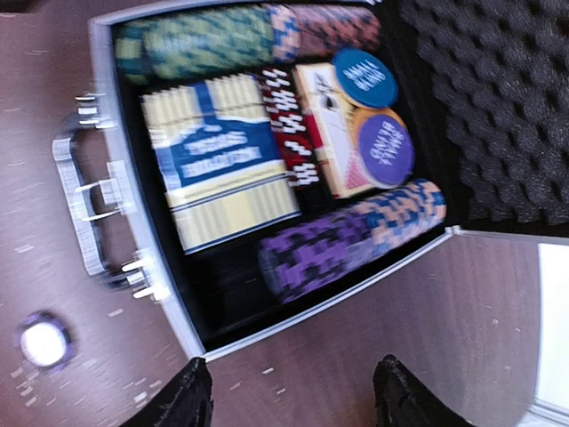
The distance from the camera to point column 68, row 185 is 15 centimetres.
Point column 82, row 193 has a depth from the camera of 15 centimetres.
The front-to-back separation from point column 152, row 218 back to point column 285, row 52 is 3 centimetres.
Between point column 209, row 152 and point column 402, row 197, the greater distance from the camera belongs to point column 402, row 197.
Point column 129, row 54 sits 13 centimetres from the camera.
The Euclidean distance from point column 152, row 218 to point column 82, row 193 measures 6 centimetres.
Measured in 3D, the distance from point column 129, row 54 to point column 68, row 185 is 8 centimetres.
